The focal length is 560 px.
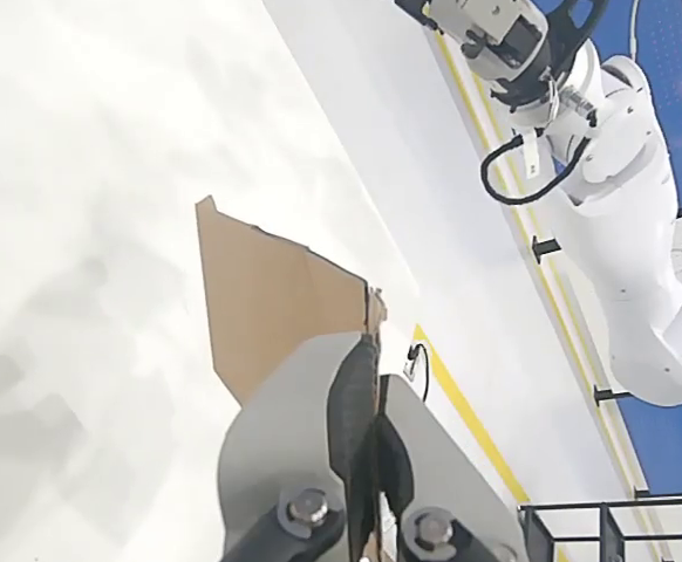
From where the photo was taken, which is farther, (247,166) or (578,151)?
(247,166)

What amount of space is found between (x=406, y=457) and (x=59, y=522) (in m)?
0.305

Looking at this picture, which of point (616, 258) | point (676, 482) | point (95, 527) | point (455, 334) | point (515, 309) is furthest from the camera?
point (676, 482)

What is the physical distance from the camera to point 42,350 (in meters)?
0.345

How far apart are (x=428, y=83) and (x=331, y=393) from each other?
9.427 feet

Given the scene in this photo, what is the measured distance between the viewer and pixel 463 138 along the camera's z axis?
302.0cm

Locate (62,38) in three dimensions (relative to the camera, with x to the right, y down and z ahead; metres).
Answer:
(-0.191, -0.166, 0.421)

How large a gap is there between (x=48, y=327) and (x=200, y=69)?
0.936 ft

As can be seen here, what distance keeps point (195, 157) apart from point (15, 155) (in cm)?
15.6

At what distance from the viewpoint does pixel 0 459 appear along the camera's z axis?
30.5 cm

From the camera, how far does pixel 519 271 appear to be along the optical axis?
10.771 ft

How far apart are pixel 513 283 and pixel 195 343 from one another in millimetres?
2893

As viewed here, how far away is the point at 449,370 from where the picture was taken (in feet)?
7.339

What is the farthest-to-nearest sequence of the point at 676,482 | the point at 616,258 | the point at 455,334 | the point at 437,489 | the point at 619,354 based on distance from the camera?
1. the point at 676,482
2. the point at 455,334
3. the point at 619,354
4. the point at 616,258
5. the point at 437,489

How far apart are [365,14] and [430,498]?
2.561 metres

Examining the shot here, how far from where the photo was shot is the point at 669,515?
296.1 centimetres

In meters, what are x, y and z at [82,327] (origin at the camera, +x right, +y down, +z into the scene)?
(-0.167, 0.030, 0.371)

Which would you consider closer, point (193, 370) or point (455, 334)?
point (193, 370)

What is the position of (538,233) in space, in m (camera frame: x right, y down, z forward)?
(1.296, -0.313, 3.710)

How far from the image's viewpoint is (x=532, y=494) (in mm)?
2610

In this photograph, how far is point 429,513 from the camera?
0.087 meters

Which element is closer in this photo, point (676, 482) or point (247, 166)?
point (247, 166)

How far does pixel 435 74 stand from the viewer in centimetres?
288.5
